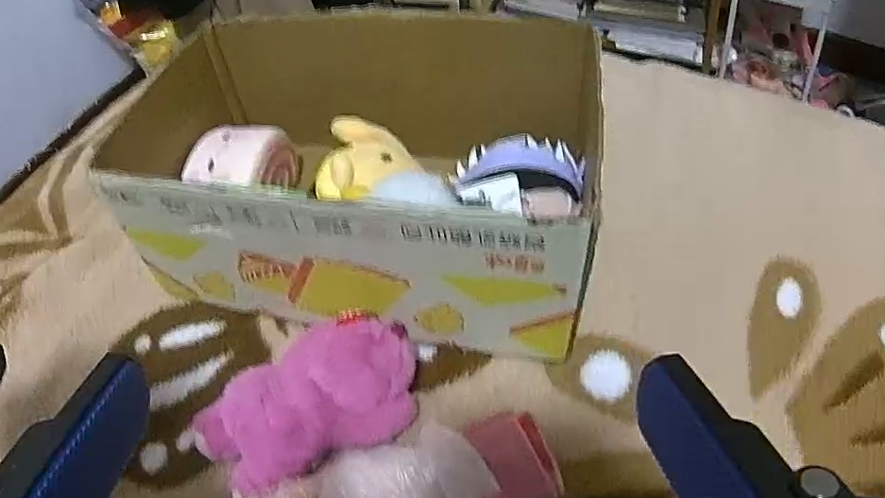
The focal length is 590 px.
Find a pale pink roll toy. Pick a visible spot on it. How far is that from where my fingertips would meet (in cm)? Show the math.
Where the fingertips would meet: pixel (398, 352), depth ≈ 12.9 cm
Pale pink roll toy: pixel (246, 156), depth ≈ 33.7 cm
Forward = object depth - fingertip depth = 33.7 - 12.9 = 20.8 cm
Right of the fingertips ≈ -8.8 cm
Down from the fingertips ≈ -5.7 cm
Straight-line distance = √(forward² + right² + down²) = √(20.8² + (-8.8)² + (-5.7)²) = 23.3 cm
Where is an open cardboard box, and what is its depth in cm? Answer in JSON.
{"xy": [359, 279], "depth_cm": 26.4}
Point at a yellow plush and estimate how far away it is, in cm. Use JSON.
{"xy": [364, 161], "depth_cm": 31.2}
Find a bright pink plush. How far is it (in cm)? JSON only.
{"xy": [321, 402], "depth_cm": 25.2}
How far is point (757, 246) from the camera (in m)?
0.31
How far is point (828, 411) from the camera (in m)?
0.23
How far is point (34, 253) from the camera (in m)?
0.41
